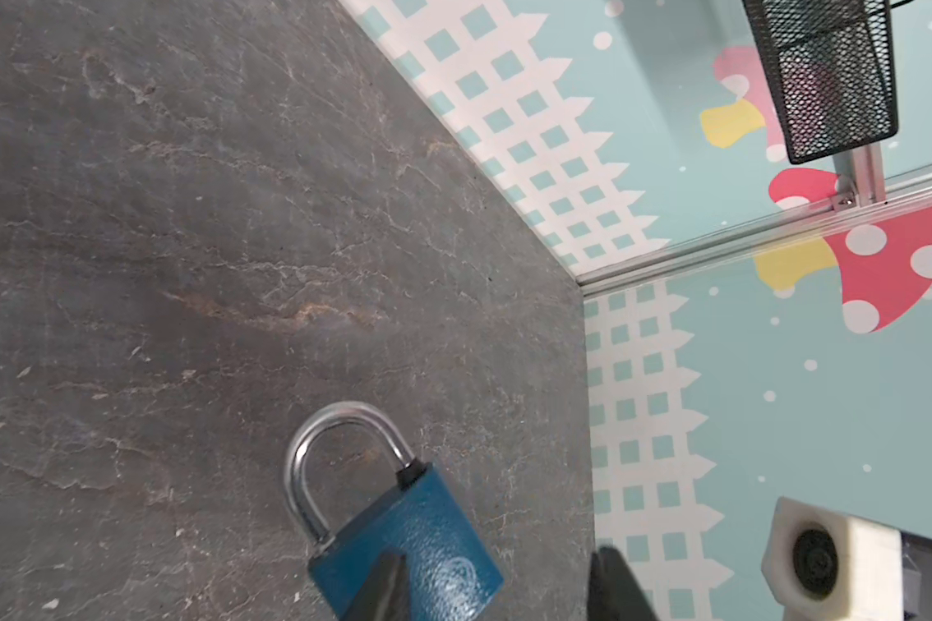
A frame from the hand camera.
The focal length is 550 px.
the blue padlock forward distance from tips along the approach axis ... 3 centimeters
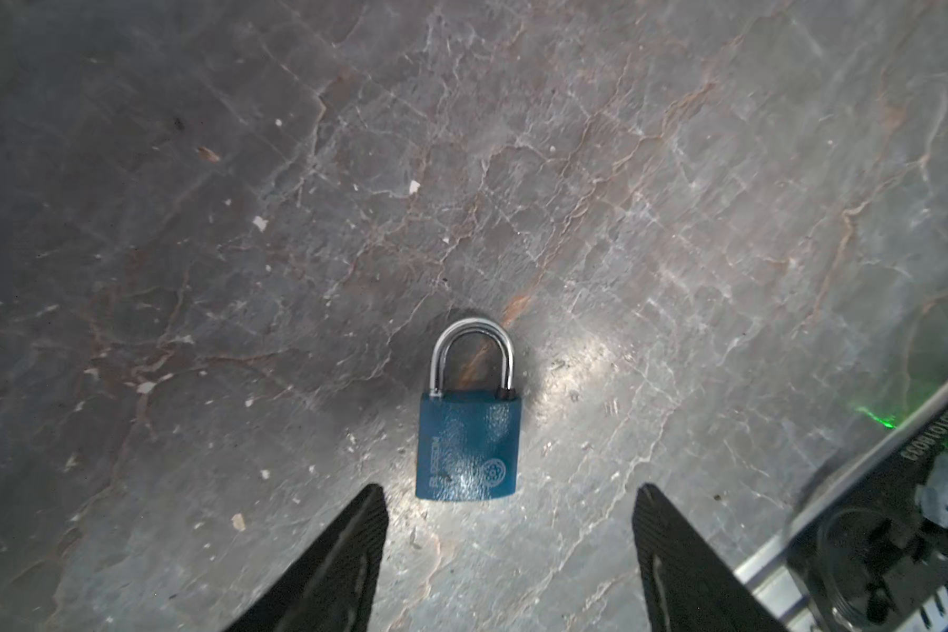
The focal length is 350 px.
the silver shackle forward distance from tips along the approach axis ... 5 centimeters
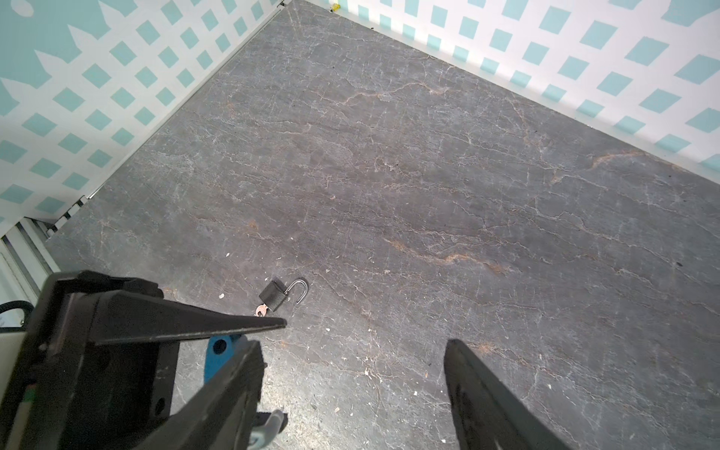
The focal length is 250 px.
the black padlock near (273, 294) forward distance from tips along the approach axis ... 22 centimeters
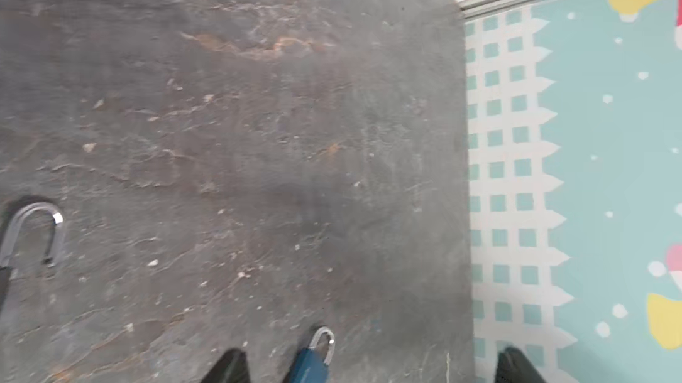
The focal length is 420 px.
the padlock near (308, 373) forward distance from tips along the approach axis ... 17 centimeters
